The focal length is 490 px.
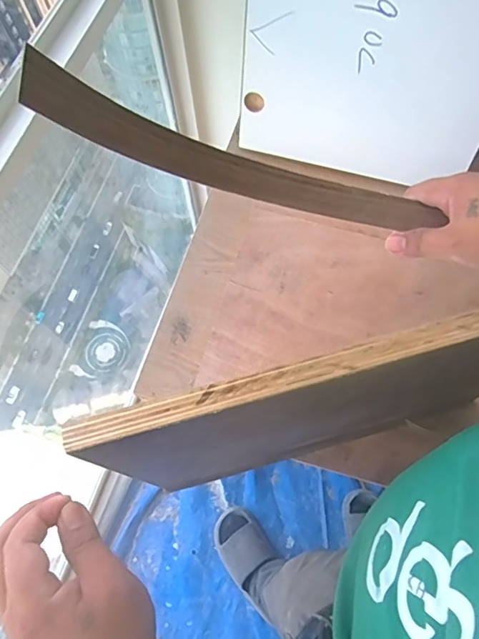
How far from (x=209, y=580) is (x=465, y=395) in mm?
827

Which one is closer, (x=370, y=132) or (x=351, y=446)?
(x=351, y=446)

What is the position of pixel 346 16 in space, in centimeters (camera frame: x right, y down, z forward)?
(15.3, -43.4, 69.8)

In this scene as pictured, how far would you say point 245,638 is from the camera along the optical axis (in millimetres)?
1152

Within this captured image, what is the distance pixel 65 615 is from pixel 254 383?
0.180 metres

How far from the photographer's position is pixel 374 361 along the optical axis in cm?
35.4

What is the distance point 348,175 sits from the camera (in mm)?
880

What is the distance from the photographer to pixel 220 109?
101.7 cm

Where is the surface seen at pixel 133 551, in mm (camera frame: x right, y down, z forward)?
(-266, 582, 1225)

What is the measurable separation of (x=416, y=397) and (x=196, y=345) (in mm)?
340

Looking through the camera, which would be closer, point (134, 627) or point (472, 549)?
point (472, 549)

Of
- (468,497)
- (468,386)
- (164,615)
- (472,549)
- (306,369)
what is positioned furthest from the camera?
(164,615)

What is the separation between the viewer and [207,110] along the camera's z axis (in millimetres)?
1034

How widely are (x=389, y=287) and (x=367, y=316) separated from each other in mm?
66

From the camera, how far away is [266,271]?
2.674 ft

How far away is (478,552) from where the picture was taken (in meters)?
0.240

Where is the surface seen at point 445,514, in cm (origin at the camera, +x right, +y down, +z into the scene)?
(11.9, 11.3, 28.2)

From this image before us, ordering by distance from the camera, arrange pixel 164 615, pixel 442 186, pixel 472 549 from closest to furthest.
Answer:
pixel 472 549
pixel 442 186
pixel 164 615

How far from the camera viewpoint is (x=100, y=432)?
1.126 ft

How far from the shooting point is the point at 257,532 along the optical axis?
1.225 metres

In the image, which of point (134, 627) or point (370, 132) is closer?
point (134, 627)

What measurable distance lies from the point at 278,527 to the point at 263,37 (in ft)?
3.530

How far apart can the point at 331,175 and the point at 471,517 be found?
73.6 cm
